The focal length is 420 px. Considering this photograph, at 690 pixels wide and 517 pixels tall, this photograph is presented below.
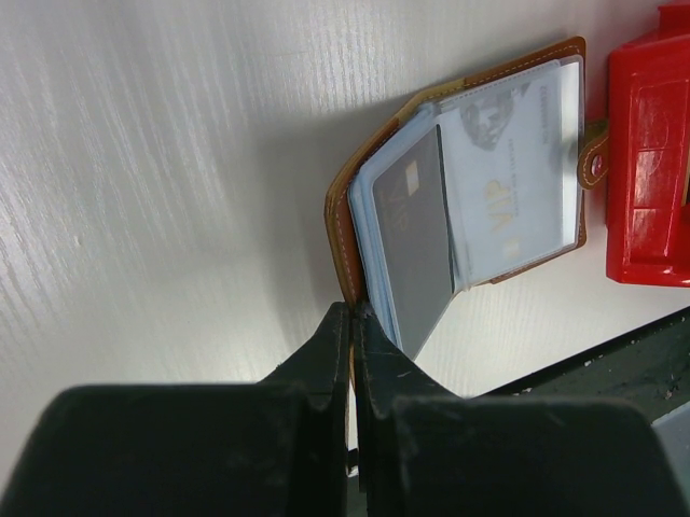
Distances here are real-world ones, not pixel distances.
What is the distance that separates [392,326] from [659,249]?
149 mm

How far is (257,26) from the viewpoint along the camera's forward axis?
0.134 meters

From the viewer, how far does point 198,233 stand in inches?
6.09

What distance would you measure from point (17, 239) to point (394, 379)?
0.129m

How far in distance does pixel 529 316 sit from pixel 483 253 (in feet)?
0.267

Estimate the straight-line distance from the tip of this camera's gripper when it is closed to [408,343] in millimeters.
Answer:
24

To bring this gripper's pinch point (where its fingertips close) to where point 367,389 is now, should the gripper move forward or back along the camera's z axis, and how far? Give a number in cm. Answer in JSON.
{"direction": "back", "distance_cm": 7.5}

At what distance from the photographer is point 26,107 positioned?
4.71 inches

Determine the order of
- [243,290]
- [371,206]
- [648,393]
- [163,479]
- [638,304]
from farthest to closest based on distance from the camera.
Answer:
[648,393], [638,304], [243,290], [371,206], [163,479]

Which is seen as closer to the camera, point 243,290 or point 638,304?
point 243,290

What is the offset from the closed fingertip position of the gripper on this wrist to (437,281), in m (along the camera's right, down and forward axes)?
(0.036, -0.010, 0.030)

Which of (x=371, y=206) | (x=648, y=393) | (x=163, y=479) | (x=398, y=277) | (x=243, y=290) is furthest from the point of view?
(x=648, y=393)

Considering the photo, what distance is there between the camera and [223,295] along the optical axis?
169mm

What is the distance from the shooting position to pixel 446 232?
0.184m

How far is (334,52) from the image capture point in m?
0.146

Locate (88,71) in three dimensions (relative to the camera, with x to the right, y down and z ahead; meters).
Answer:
(-0.076, -0.055, 0.122)

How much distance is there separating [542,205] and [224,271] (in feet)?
0.480

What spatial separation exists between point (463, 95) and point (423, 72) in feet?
0.058

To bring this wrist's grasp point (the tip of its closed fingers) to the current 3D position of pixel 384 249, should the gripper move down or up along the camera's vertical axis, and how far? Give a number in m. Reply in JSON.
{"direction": "up", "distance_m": 0.022}

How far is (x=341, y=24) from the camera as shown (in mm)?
143

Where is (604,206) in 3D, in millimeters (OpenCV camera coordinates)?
(144, -30, 237)

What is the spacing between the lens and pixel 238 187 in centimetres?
15.3

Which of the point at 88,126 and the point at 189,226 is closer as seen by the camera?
the point at 88,126

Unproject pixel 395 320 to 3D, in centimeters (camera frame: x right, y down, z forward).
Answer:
(1.5, 2.1, 14.4)

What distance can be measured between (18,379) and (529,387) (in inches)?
11.16

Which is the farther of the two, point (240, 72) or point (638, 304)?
point (638, 304)

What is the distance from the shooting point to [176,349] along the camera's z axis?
0.562 feet
